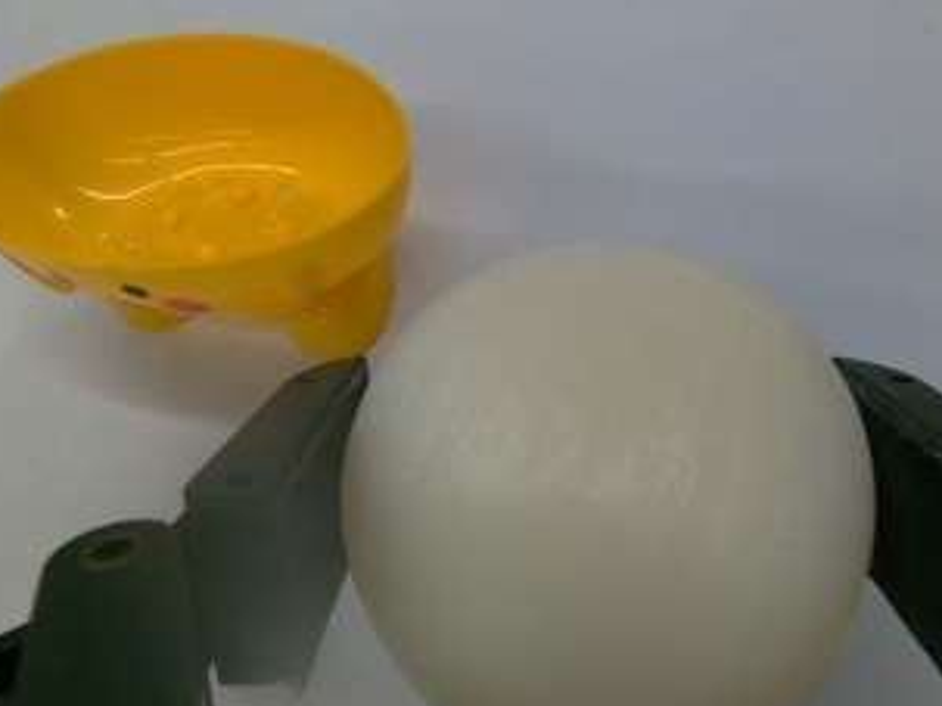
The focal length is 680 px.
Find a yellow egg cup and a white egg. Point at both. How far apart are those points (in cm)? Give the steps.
Yellow egg cup: pixel (178, 172), depth ≈ 19.3 cm
White egg: pixel (607, 492), depth ≈ 7.0 cm
Offset in the image plane ≈ 12.9 cm
Depth offset = 19.3 − 7.0 = 12.3 cm
Distance = √(offset in the image plane² + depth offset²) = √(12.9² + 12.3²) = 17.8 cm
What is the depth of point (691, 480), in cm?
7.1
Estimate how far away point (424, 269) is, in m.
0.20
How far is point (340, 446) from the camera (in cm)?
8.4
